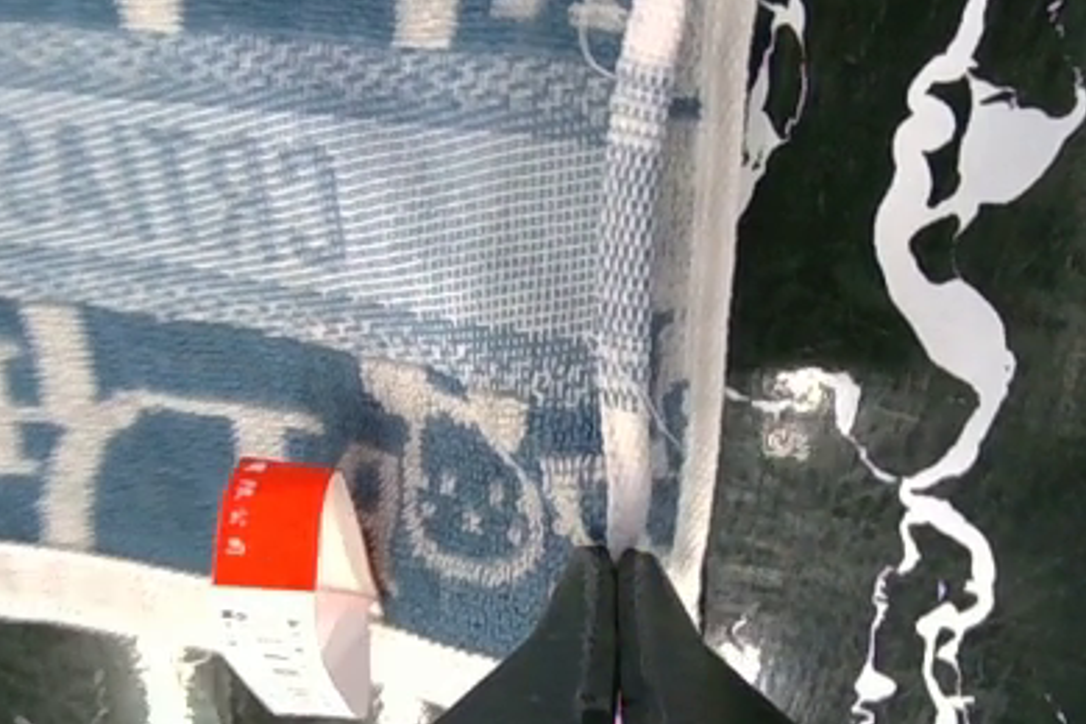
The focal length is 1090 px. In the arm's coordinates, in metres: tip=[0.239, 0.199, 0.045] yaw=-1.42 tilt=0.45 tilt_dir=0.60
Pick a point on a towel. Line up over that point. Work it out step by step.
Towel: at (207, 109)
Going straight down, the gripper lands at: (635, 527)
Offset right in the picture ≈ -0.063 m
Offset up in the picture ≈ 0.056 m
Picture right, in the arm's axes = (cos(yaw), sin(yaw)) = (cos(-1.42), sin(-1.42)) = (0.150, -0.989)
Picture up, in the arm's axes = (-sin(yaw), cos(yaw)) = (0.989, 0.150)
Move = offset right × picture right + offset up × picture up = -0.063 × (0.150, -0.989) + 0.056 × (0.989, 0.150) = (0.046, 0.071) m
New position = tip + move = (0.239, 0.199) + (0.046, 0.071) = (0.285, 0.270) m
Length of the move = √(0.046² + 0.071²) = 0.085 m
Lined up before moving (within 0.02 m)? 0.085 ≥ 0.02, so no
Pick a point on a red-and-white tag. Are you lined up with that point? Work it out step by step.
Red-and-white tag: at (293, 588)
Going straight down, the gripper lands at: (635, 527)
Offset right in the picture ≈ -0.043 m
Offset up in the picture ≈ -0.001 m
Picture right, in the arm's axes = (cos(yaw), sin(yaw)) = (cos(-1.42), sin(-1.42)) = (0.150, -0.989)
Picture up, in the arm's axes = (-sin(yaw), cos(yaw)) = (0.989, 0.150)
Move = offset right × picture right + offset up × picture up = -0.043 × (0.150, -0.989) + (-0.001) × (0.989, 0.150) = (-0.007, 0.042) m
New position = tip + move = (0.239, 0.199) + (-0.007, 0.042) = (0.232, 0.241) m
Length of the move = √((-0.007)² + 0.042²) = 0.043 m
Lined up (within 0.02 m)? 0.043 ≥ 0.02, so no
